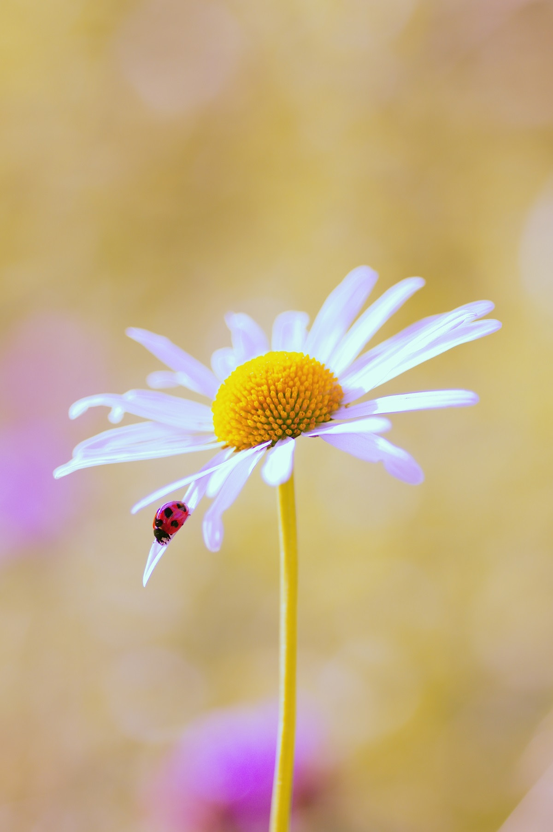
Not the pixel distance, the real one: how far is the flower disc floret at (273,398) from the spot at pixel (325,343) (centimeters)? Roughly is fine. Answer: Roughly 2 centimeters
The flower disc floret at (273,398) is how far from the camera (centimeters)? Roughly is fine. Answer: Roughly 10 centimeters
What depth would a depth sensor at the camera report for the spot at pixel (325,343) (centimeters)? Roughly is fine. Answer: Roughly 12 centimeters
